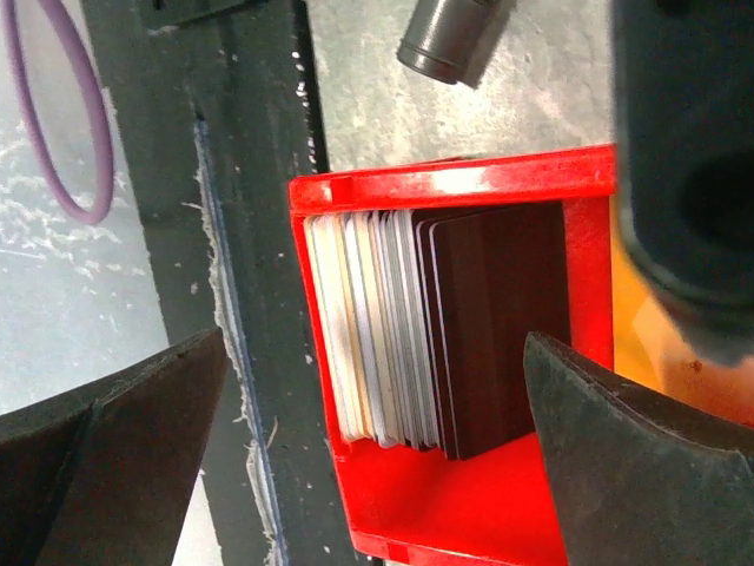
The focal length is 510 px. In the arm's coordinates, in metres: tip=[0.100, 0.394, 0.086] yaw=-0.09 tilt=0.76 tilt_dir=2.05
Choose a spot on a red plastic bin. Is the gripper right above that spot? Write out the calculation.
Red plastic bin: pixel (442, 512)
Spot straight below the gripper: (406, 321)
Offset right in the picture ≈ 0.018 m
Offset up in the picture ≈ -0.061 m
Picture right, in the arm's axes = (cos(yaw), sin(yaw)) = (cos(-0.09), sin(-0.09)) = (0.996, -0.090)
Picture up, in the arm's axes = (-sin(yaw), cos(yaw)) = (0.090, 0.996)
Move = offset right × picture right + offset up × picture up = 0.018 × (0.996, -0.090) + (-0.061) × (0.090, 0.996) = (0.012, -0.062) m
Target = tip + move = (0.100, 0.394) + (0.012, -0.062) = (0.112, 0.332) m
Length of the move = √(0.012² + (-0.062)²) = 0.063 m
Lined up (within 0.02 m)? 0.063 ≥ 0.02, so no
